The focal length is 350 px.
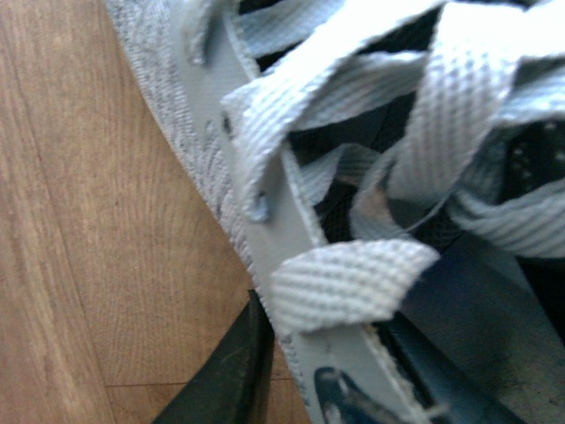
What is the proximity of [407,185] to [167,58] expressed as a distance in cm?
6.0

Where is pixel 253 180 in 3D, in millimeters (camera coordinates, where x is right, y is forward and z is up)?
(-5, 62, 6)

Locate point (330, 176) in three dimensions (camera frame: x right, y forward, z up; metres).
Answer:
(0.010, 0.073, 0.008)

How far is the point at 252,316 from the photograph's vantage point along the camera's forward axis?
79mm

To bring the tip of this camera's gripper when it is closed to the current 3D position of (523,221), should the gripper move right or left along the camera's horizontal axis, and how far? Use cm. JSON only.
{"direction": "right", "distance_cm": 3.1}

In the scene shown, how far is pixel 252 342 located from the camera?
72mm

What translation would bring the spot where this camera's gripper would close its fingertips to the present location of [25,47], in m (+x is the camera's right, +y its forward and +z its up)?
(-0.099, 0.020, 0.081)

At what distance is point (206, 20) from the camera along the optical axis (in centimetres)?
6.6

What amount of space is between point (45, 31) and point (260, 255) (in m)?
0.12

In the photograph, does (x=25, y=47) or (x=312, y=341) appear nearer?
(x=312, y=341)

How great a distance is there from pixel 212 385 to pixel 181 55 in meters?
0.07

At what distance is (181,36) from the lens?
7.2 cm

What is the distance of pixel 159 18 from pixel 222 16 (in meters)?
0.02

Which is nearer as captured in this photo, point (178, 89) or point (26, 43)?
point (178, 89)

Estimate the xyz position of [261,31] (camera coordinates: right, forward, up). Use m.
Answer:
(-0.004, 0.071, 0.037)

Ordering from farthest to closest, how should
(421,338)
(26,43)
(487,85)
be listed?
1. (26,43)
2. (421,338)
3. (487,85)

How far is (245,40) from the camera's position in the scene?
0.07 meters

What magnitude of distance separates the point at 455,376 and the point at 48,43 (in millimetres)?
155

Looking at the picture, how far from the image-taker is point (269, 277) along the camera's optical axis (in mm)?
69

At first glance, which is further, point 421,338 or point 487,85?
point 421,338

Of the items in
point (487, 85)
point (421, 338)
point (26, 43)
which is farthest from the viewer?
point (26, 43)

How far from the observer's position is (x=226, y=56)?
0.214ft

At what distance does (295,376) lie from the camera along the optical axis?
69 millimetres

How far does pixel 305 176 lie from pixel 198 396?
45 mm

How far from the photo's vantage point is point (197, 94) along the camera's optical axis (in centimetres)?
7.5

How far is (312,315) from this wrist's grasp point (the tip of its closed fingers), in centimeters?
4.4
